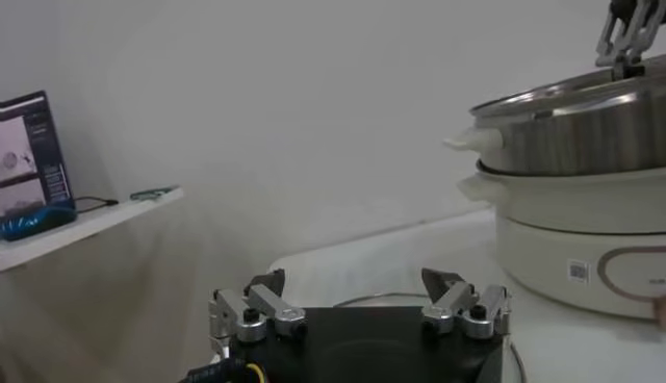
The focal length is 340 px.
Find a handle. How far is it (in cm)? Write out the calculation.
Location: (480, 139)
Edges: (448, 138), (503, 141)
Size in pixels = sqrt((503 - 448)**2 + (141 - 138)**2) = 55 px
Actual size ~ 6.5 cm
Distance from the camera = focal length * actual size / size in pixels = 340 * 6.5 / 55 = 40.2 cm
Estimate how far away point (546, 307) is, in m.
0.365
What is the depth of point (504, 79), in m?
0.652
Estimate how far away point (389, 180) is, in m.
0.720
